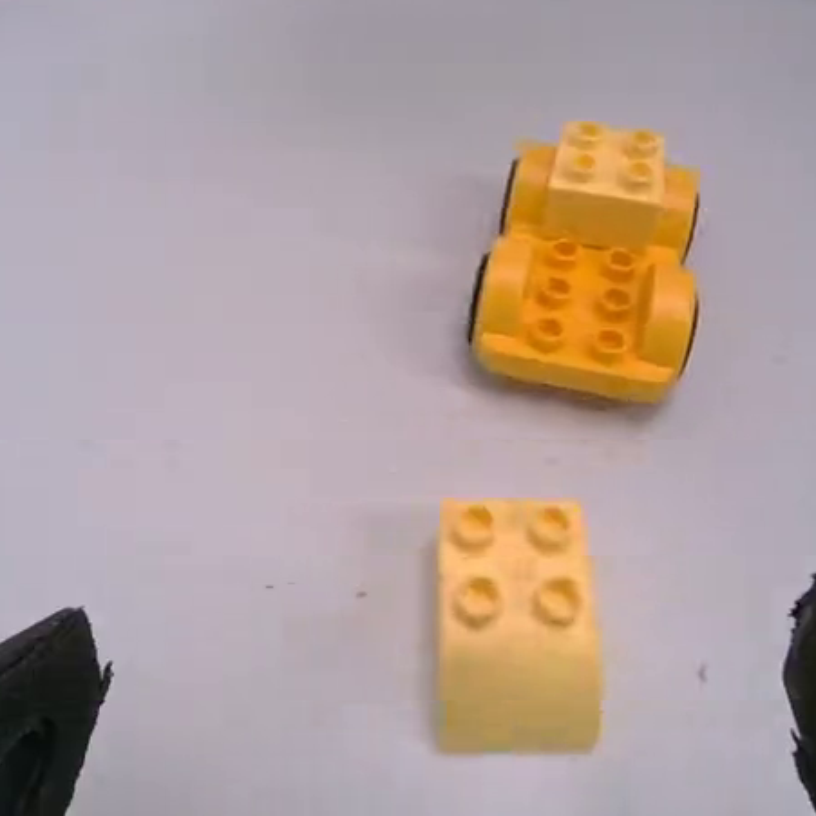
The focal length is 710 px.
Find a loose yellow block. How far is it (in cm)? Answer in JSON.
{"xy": [516, 626], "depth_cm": 14.5}
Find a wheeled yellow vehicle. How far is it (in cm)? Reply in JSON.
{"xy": [592, 272], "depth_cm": 20.4}
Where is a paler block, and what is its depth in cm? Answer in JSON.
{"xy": [607, 192], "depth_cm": 20.0}
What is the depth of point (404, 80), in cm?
30.9
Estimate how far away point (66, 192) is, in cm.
25.9
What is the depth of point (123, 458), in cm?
19.1
